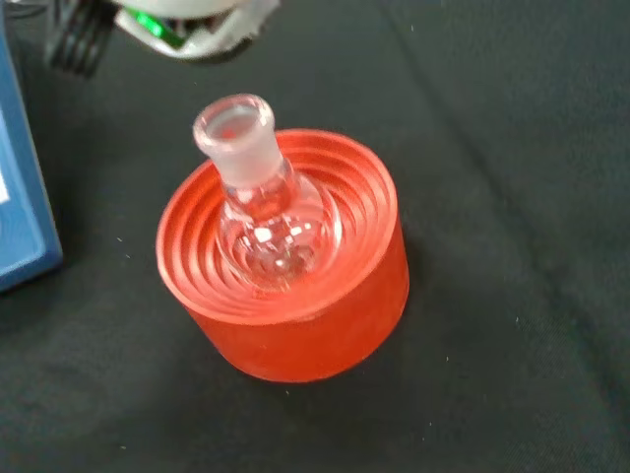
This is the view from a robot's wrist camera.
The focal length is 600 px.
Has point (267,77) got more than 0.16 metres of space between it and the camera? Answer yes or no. Yes.
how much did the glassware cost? can't tell from the photo
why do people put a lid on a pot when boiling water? It traps heat and steam, so the water boils faster.
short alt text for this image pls Clear glass flask resting in a round red holder
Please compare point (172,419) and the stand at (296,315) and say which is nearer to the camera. The stand at (296,315).
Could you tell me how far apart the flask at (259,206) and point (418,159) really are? Roughly 0.11 metres.
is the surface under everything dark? Yes, it's a black or very dark surface.
